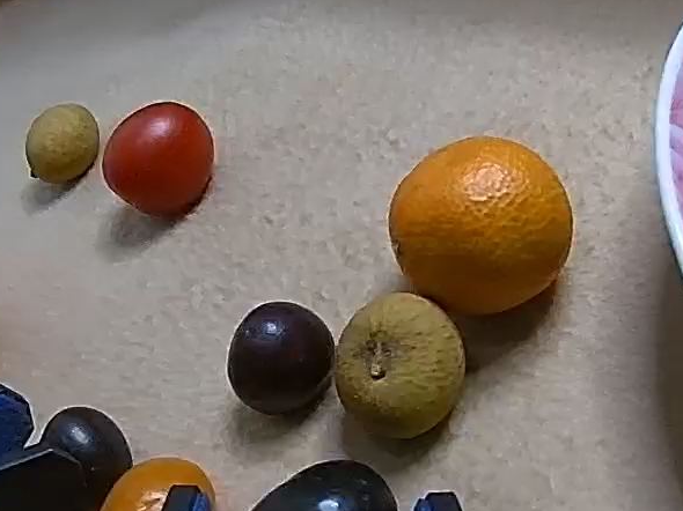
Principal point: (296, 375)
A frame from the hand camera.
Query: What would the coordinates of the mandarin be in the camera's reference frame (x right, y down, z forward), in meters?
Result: [0.031, -0.019, 0.123]
